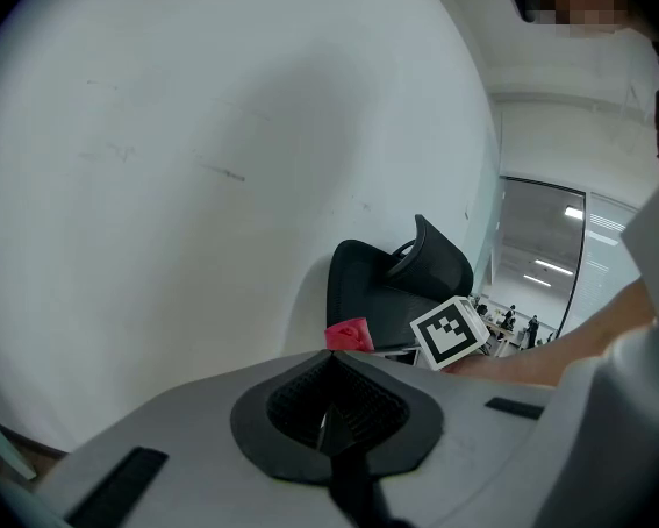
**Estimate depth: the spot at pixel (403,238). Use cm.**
49.9 cm

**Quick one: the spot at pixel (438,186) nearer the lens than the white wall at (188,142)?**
No

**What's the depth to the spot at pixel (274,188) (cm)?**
26.1 cm

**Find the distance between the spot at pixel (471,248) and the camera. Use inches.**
38.0 in

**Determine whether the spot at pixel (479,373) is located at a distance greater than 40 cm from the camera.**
No

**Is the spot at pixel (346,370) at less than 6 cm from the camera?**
No

